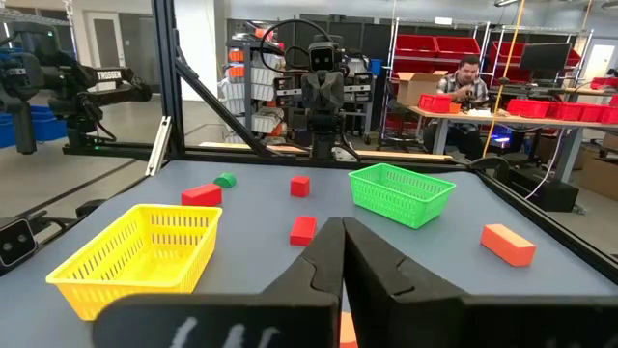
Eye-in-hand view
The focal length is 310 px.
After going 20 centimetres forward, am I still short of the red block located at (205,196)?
yep
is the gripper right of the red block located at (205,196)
yep
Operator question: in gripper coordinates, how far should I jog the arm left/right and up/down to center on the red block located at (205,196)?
left by 18.3 centimetres, down by 15.4 centimetres
